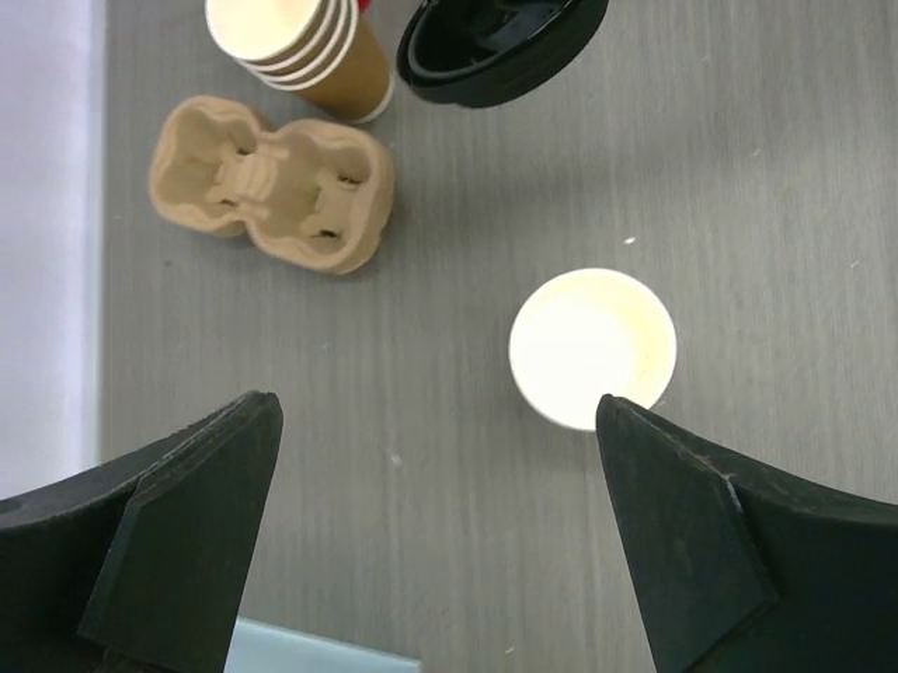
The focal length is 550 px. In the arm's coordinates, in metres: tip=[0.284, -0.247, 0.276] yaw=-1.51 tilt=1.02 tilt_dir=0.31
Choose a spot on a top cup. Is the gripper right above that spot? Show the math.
Top cup: pixel (257, 31)
Spot straight below the gripper: (554, 397)
Offset right in the image ≈ -0.172 m
Offset up in the image ≈ 0.227 m
Image right, in the arm's axes = (cos(yaw), sin(yaw)) = (cos(-1.51), sin(-1.51)) = (0.061, -0.998)
Image up, in the arm's axes = (-sin(yaw), cos(yaw)) = (0.998, 0.061)
Move = offset right × image right + offset up × image up = -0.172 × (0.061, -0.998) + 0.227 × (0.998, 0.061) = (0.216, 0.186) m
Goal = tip + move = (0.284, -0.247) + (0.216, 0.186) = (0.500, -0.061) m
Length of the move = √(0.216² + 0.186²) = 0.285 m
Lined up (within 0.02 m)? 0.285 ≥ 0.02, so no
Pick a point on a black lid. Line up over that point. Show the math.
Black lid: pixel (463, 49)
Spot straight below the gripper: (554, 397)
Offset right in the image ≈ -0.017 m
Offset up in the image ≈ 0.147 m
Image right, in the arm's axes = (cos(yaw), sin(yaw)) = (cos(-1.51), sin(-1.51)) = (0.061, -0.998)
Image up, in the arm's axes = (-sin(yaw), cos(yaw)) = (0.998, 0.061)
Move = offset right × image right + offset up × image up = -0.017 × (0.061, -0.998) + 0.147 × (0.998, 0.061) = (0.146, 0.026) m
Goal = tip + move = (0.284, -0.247) + (0.146, 0.026) = (0.430, -0.221) m
Length of the move = √(0.146² + 0.026²) = 0.148 m
Lined up already (within 0.02 m)? 0.148 ≥ 0.02, so no
